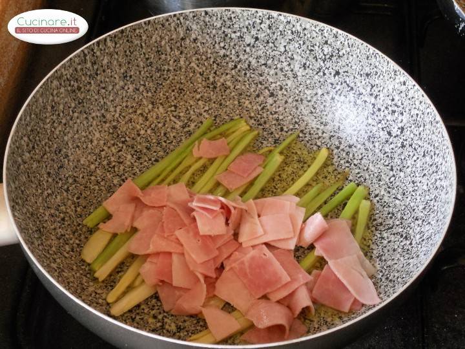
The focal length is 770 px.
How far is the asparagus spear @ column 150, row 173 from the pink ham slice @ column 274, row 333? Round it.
13 centimetres
